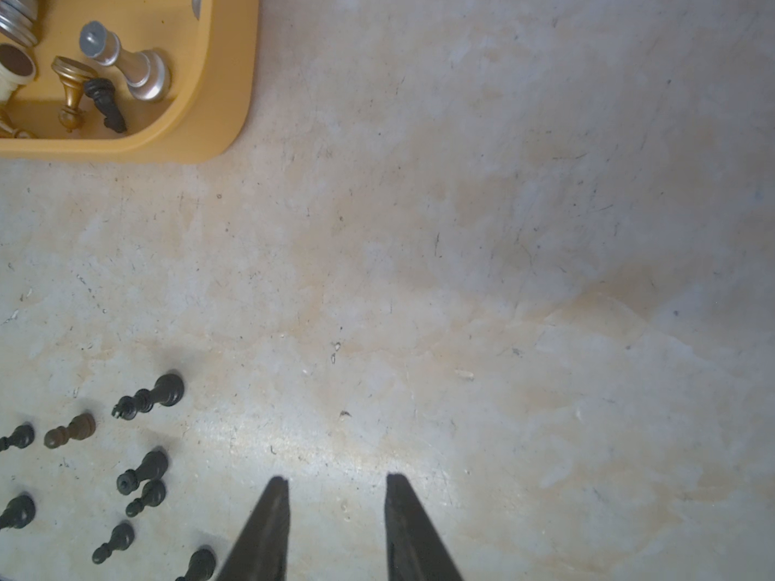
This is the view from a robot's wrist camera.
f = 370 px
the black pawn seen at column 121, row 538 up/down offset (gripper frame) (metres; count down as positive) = 0.169
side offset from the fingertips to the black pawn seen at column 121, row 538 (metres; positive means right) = -0.145
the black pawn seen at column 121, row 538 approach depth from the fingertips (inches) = 3.1
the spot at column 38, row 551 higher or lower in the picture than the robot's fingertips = lower
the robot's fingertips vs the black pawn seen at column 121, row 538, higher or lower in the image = higher
